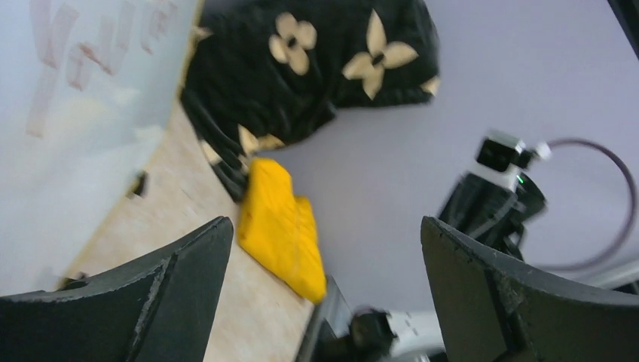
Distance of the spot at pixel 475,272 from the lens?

3.5 inches

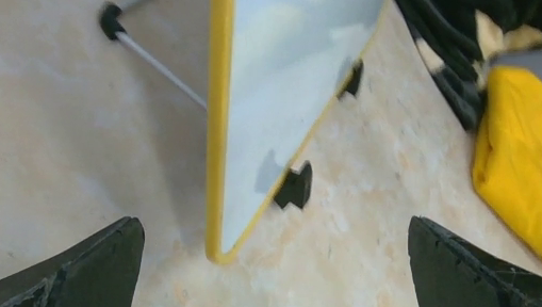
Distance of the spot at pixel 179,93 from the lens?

11.6 inches

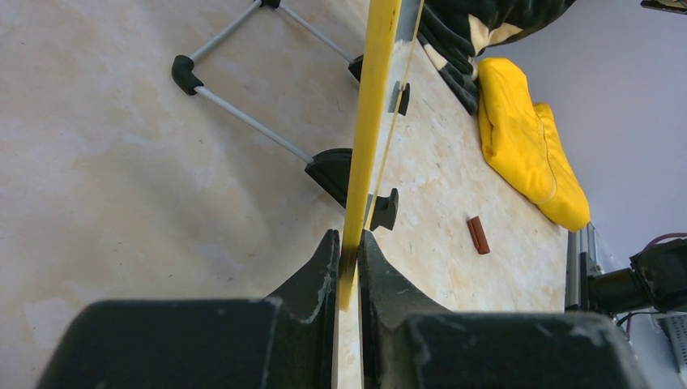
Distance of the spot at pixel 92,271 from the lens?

5.5 inches

